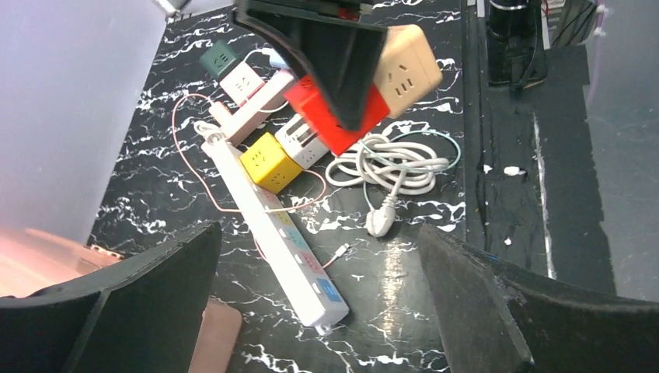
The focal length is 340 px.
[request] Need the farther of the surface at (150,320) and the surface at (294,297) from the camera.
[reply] The surface at (294,297) sits farther back.
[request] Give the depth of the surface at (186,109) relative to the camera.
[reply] About 704 millimetres from the camera.
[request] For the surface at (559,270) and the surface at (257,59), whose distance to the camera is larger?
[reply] The surface at (257,59) sits farther back.
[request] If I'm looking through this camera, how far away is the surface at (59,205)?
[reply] Depth: 634 millimetres.
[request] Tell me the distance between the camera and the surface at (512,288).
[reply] That's 77 millimetres.
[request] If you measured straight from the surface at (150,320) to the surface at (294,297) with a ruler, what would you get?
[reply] 300 millimetres
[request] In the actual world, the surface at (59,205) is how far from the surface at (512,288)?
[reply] approx 781 millimetres
